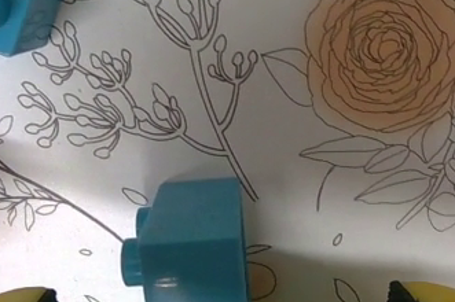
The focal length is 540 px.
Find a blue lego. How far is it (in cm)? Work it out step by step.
Pixel: (187, 253)
Edges: (143, 289), (246, 281)
Apparent size = sqrt((246 - 143)^2 + (289 - 281)^2) = 103 px
Physical size ≈ 1.9 cm
Depth = focal length * physical size / apparent size = 540 * 1.9 / 103 = 10.0 cm
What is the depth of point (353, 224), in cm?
12.9
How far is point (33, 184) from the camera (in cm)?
13.0
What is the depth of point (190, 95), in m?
0.124
